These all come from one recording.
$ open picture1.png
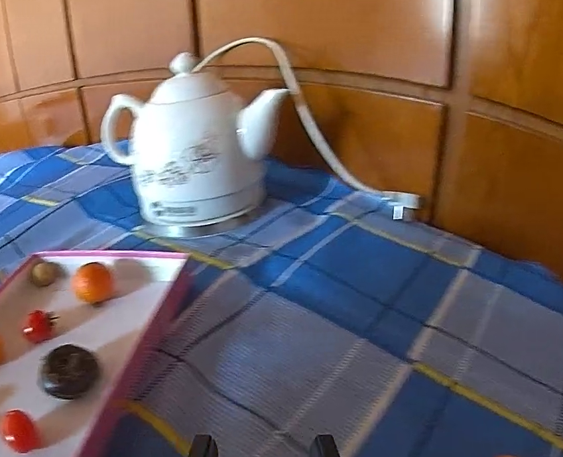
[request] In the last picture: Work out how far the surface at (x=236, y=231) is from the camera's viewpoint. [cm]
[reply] 45.1cm.
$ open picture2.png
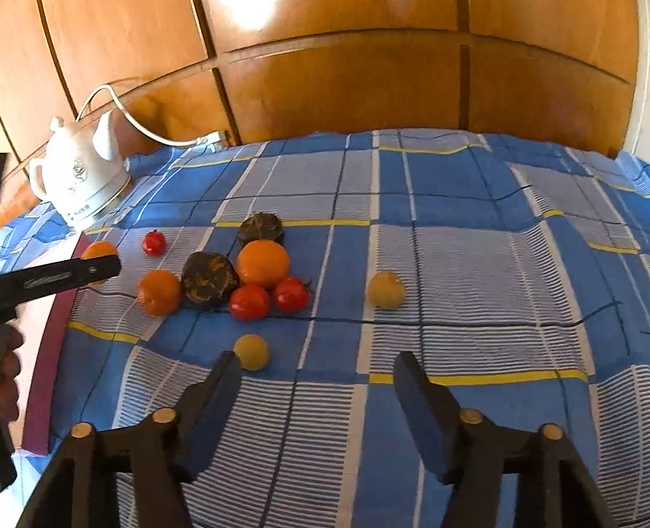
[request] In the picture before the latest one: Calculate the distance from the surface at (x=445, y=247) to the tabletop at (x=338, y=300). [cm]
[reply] 16.2cm.
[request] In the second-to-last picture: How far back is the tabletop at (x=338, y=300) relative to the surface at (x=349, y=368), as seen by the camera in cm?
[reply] 6.5cm.
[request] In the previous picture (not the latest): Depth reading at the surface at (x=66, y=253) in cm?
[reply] 37.9cm.
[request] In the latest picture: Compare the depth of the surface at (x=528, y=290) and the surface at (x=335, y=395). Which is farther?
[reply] The surface at (x=528, y=290).
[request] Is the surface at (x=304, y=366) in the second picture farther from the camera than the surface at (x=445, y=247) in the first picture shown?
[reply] No.
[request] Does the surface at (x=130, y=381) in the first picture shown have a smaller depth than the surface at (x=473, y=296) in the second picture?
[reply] No.
